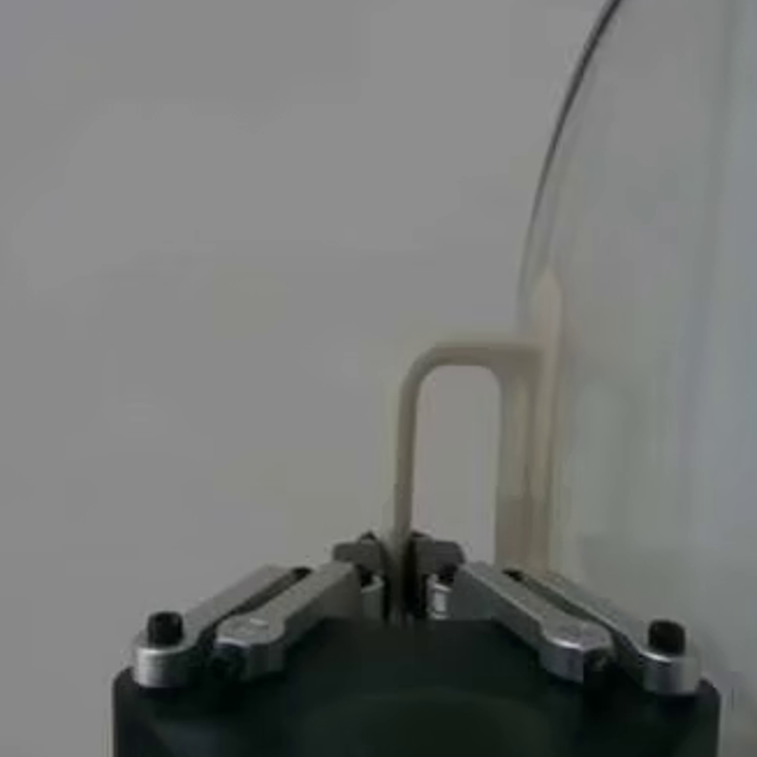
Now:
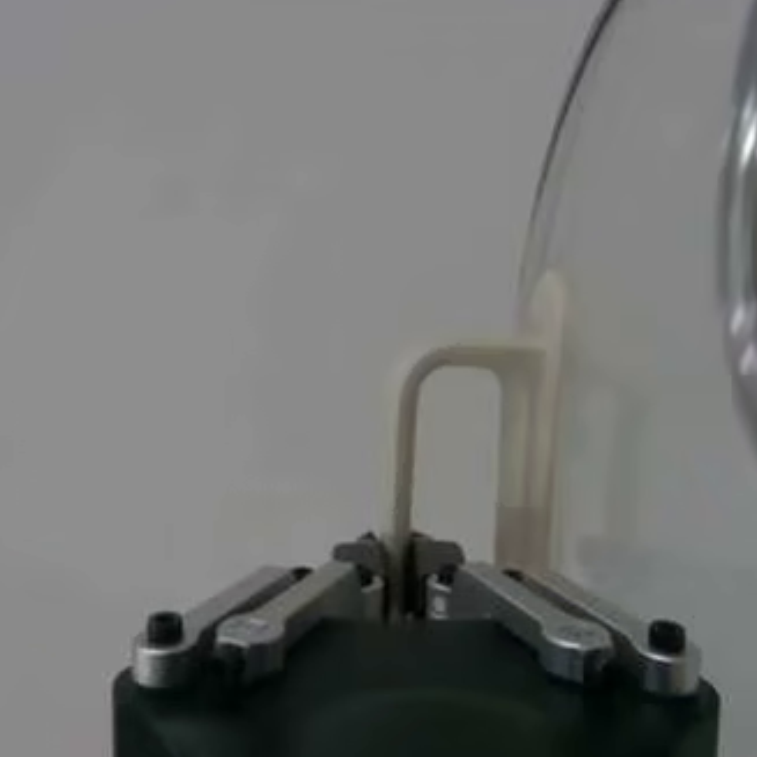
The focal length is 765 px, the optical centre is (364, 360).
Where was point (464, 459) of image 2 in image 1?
[330, 0]
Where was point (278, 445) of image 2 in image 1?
[147, 12]
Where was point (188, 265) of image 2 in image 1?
out of view
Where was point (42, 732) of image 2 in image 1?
out of view
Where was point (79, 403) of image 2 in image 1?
out of view
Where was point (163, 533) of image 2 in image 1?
[48, 120]
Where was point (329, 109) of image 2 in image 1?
out of view
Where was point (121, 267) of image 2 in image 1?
out of view
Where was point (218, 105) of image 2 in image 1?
out of view
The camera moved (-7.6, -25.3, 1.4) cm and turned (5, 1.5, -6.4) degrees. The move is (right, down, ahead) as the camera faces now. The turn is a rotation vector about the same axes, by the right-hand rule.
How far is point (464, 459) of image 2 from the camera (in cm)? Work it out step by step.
Same point in image 1: (330, 0)
Lens distortion: small
With the camera's turn undone = (330, 0) rotated by (-5, -1.5, 6.4) degrees = (347, 76)
Shift in y = 76 - 459 = -383 px
Pixels from centre = 76 - 360 = -284 px
Depth = (focal length * move down - pixels from centre * move ahead) / shift = (765 * (-25.3) - (-284) * 1.4) / (-383) = (-19354.5 - (-397.6)) / (-383) = -18956.9 / (-383) = 49.5 cm
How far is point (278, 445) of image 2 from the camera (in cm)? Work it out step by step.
Same point in image 1: (147, 12)
Lens distortion: small
With the camera's turn undone = (147, 12) rotated by (-5, -1.5, 6.4) degrees = (169, 65)
Shift in y = 65 - 445 = -380 px
Pixels from centre = 65 - 360 = -295 px
Depth = (focal length * move down - pixels from centre * move ahead) / shift = (765 * (-25.3) - (-295) * 1.4) / (-380) = (-19354.5 - (-413)) / (-380) = -18941.5 / (-380) = 49.8 cm
